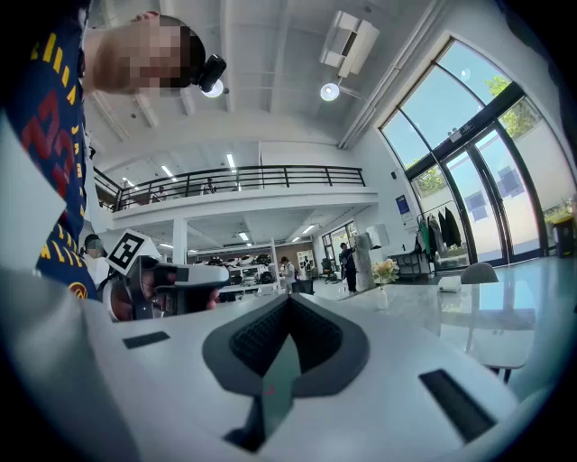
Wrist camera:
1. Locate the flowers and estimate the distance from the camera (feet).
(385, 268), 2.3ft
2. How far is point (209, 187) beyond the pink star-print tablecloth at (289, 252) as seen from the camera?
I don't see any pink star-print tablecloth in this image.
